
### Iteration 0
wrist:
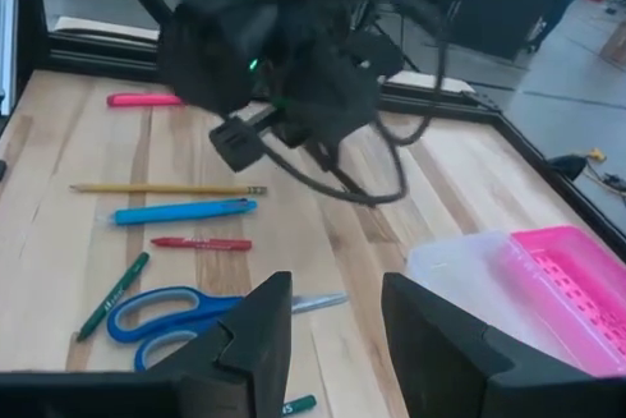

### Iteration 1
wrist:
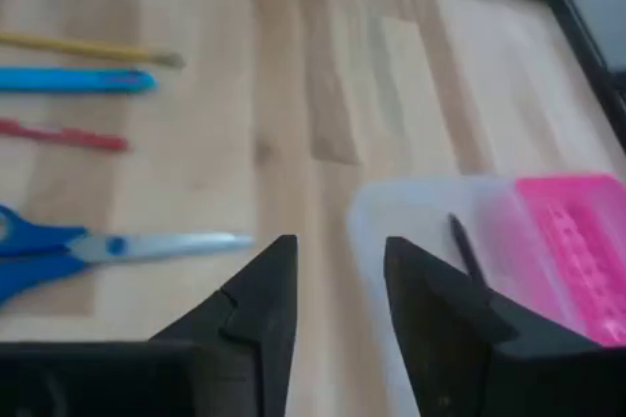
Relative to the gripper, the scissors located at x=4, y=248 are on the left.
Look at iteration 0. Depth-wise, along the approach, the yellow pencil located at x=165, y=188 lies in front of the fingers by 30.2 cm.
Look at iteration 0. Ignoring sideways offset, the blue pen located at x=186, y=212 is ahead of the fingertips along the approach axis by 27.0 cm.
